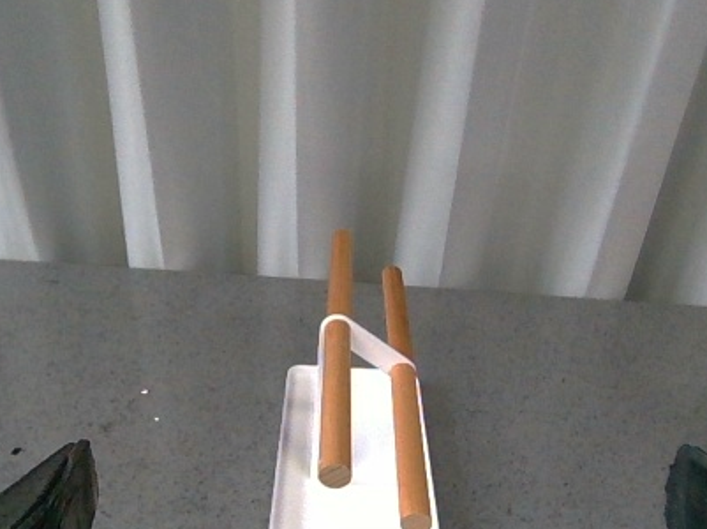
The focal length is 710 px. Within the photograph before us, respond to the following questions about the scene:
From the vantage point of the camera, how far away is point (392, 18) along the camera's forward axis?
2.087ft

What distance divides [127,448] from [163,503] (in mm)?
62

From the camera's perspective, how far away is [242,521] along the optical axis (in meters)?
0.43

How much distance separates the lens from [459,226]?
0.71 metres

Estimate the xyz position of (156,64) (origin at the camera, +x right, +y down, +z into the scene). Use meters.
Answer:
(-0.175, -0.176, 0.625)

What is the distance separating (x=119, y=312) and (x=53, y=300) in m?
0.07

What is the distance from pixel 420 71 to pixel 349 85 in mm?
64

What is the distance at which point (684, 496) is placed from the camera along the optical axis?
0.10m

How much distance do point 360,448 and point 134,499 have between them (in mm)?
161

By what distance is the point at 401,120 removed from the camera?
68.0 cm

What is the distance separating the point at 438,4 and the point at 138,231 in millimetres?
358

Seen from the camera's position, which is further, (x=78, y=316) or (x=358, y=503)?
(x=78, y=316)

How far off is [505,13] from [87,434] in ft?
1.56

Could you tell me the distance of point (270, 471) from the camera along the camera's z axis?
47.8 cm

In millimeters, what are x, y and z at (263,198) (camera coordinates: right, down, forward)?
(-90, -65, 706)

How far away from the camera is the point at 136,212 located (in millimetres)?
699

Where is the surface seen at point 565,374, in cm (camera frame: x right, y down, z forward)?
(18.3, 9.6, 61.6)

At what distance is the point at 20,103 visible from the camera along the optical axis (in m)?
0.66

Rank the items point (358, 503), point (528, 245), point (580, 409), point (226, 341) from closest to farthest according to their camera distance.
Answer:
1. point (358, 503)
2. point (580, 409)
3. point (226, 341)
4. point (528, 245)

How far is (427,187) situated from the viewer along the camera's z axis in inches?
27.36

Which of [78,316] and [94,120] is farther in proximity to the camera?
[94,120]

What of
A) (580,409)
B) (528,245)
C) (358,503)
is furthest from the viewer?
(528,245)

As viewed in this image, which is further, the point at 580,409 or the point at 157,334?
the point at 157,334
